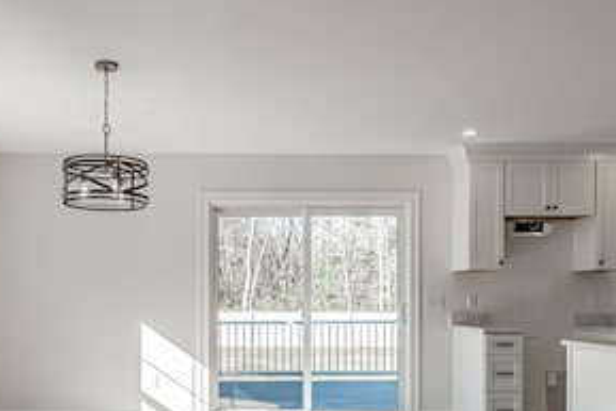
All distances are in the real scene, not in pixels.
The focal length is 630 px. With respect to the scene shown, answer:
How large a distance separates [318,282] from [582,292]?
237 centimetres

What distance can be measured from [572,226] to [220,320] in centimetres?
328

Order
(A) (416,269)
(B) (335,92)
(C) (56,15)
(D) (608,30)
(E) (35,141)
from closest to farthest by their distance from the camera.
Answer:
(C) (56,15), (D) (608,30), (B) (335,92), (E) (35,141), (A) (416,269)

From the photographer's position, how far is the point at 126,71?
3561mm

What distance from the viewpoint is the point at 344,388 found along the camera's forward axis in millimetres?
6028

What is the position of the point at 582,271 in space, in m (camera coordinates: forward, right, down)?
(6.05, 2.38, 0.62)

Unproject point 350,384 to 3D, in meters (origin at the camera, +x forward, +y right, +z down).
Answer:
(5.98, 0.38, 1.71)

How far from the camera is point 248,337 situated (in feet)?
18.8

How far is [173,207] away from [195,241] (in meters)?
0.36

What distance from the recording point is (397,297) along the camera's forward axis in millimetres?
5922

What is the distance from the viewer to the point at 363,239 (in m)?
5.95

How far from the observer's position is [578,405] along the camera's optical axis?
412cm

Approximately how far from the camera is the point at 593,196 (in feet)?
19.2

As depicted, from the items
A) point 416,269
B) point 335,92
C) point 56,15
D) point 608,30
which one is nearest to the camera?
point 56,15

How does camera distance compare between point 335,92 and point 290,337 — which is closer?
point 335,92

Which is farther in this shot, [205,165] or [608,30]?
[205,165]

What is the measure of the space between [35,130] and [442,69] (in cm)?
295

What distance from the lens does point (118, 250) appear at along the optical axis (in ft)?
18.0

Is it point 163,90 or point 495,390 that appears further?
point 495,390

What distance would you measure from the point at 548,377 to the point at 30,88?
4977 millimetres

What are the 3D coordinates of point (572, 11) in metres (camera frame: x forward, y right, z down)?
(3.13, 1.12, -0.82)

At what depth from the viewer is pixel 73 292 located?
538 centimetres

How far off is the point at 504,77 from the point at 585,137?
74.2 inches
